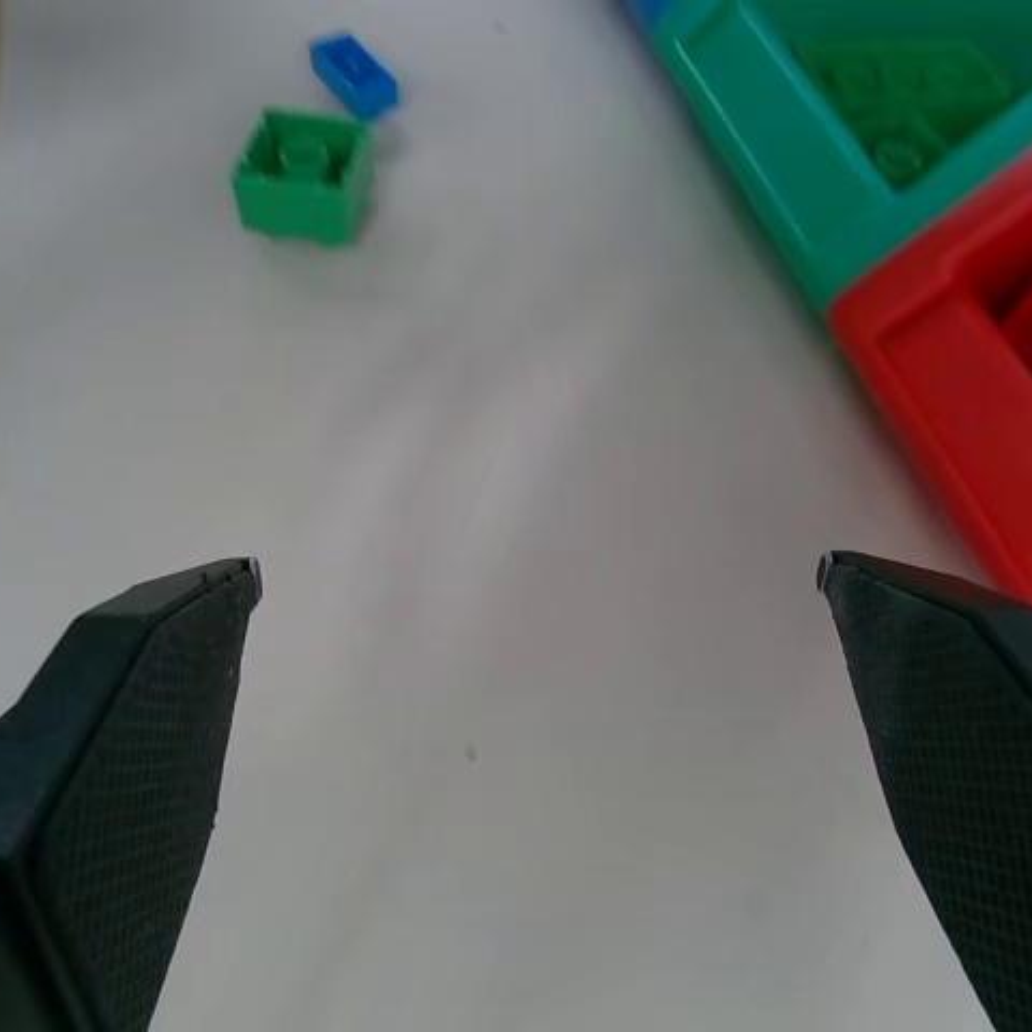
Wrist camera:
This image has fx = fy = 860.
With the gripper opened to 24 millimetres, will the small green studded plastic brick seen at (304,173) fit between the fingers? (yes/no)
no
